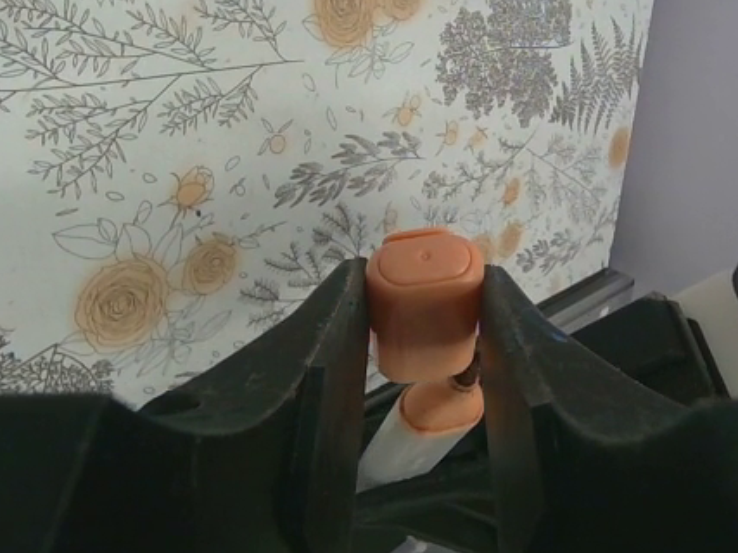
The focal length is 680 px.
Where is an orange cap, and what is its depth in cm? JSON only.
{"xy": [426, 277], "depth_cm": 13.6}
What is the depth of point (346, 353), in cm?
10.1
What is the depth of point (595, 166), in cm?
59.7
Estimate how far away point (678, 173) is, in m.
0.658
